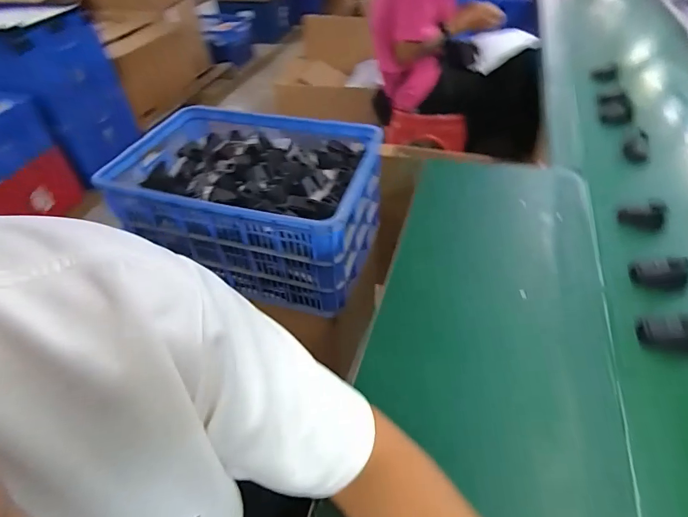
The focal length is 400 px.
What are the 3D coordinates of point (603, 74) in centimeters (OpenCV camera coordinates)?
(69.4, -49.2, 106.3)

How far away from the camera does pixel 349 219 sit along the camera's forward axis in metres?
0.87

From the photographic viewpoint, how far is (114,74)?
216.8 centimetres

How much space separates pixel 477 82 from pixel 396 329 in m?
1.14

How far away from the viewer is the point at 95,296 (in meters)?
0.19

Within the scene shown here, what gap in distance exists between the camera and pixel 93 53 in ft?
6.75

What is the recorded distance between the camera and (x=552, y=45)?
220.8 cm

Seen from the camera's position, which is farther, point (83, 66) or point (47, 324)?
point (83, 66)

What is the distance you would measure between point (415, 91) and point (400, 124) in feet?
0.49

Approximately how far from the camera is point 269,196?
2.998 ft

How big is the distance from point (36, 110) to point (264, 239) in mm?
1889

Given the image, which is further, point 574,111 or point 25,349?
point 574,111

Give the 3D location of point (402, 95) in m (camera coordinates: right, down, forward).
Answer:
(0.223, -0.625, 1.522)

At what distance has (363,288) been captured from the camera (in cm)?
96.4

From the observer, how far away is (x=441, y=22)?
134.2 centimetres

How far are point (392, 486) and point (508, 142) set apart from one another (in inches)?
53.37

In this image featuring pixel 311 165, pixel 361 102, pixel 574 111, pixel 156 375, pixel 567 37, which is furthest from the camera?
pixel 567 37

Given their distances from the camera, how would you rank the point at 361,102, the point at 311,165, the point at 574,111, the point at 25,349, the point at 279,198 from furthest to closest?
1. the point at 361,102
2. the point at 574,111
3. the point at 311,165
4. the point at 279,198
5. the point at 25,349

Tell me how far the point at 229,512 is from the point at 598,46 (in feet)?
8.63

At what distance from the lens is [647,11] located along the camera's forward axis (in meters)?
1.94

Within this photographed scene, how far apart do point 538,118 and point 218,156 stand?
107.9 cm

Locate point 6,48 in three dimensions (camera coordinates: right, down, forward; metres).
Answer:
(-1.523, -0.946, 1.792)

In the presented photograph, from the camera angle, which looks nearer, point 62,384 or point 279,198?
point 62,384
